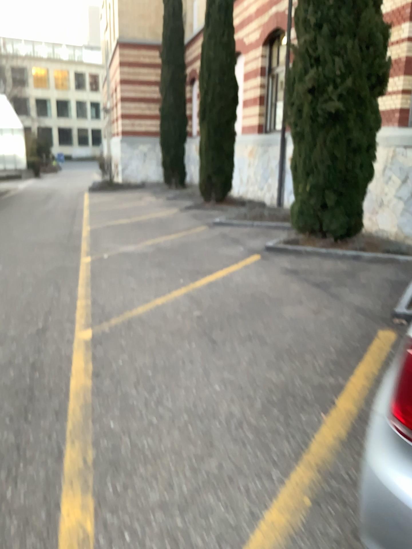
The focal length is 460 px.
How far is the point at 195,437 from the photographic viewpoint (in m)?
2.53

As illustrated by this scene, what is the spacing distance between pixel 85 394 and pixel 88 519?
1066 mm

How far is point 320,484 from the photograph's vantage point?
2.15 m

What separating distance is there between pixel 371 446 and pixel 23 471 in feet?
5.69

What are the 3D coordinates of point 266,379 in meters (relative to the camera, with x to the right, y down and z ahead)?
(0.42, 0.77, 3.19)

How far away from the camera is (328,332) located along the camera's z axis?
409 centimetres

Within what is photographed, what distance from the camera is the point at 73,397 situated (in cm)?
297

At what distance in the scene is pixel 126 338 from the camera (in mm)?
3965

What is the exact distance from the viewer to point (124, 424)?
8.71 ft

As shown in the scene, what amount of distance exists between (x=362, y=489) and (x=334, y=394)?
1.60m

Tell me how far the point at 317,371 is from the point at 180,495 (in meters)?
1.56

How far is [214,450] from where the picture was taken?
2.42 metres

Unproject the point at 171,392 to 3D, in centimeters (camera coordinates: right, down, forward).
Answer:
(-22, 81, 302)

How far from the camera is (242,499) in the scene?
2.08 meters

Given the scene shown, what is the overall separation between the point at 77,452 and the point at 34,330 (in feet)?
6.60

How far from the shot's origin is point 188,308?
15.5 ft

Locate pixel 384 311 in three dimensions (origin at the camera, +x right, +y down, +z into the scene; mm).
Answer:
(1798, 427, 4645)

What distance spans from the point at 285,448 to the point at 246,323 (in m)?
1.89
